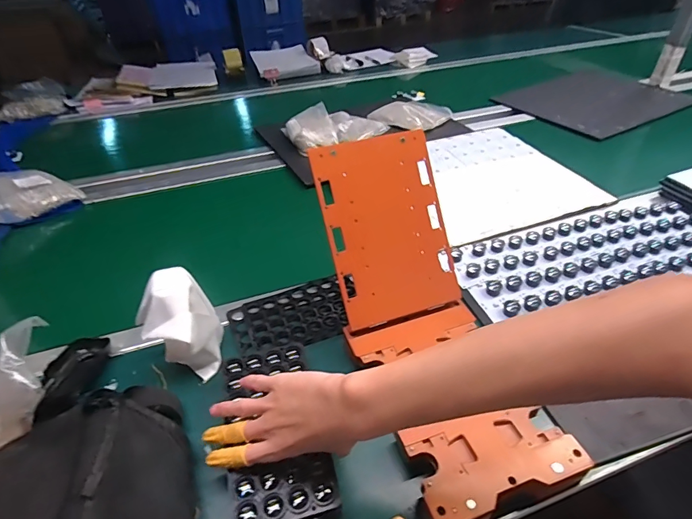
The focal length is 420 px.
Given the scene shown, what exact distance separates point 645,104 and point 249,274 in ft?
4.11

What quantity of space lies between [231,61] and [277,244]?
0.83 meters

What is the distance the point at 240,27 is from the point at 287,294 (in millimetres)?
2200

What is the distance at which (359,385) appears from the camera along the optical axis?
323 mm

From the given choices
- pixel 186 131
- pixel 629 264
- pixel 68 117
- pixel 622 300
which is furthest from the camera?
pixel 186 131

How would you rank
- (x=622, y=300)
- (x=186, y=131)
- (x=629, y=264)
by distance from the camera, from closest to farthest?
(x=622, y=300), (x=629, y=264), (x=186, y=131)

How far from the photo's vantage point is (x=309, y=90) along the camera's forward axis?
152.2 cm

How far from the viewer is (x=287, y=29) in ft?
7.73

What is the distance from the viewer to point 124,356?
55.5cm

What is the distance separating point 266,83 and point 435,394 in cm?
137.0

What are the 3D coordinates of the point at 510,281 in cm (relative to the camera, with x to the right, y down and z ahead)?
(24.5, 3.2, 63.0)

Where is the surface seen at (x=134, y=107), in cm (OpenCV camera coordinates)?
(-64.8, -46.4, 126.5)

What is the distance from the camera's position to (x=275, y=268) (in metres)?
0.99

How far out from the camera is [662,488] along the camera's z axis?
81.7 centimetres

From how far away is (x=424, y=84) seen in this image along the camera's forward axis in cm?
155.2

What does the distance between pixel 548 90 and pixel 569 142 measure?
0.22m

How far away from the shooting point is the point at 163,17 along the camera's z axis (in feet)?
7.44

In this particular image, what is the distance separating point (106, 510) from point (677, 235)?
2.880 feet

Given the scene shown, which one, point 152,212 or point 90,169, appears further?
point 90,169

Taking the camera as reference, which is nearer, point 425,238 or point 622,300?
point 622,300

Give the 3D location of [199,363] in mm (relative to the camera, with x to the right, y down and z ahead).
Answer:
(-190, 134, 538)

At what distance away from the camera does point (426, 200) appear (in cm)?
55.6

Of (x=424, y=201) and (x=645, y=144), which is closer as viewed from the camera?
(x=424, y=201)
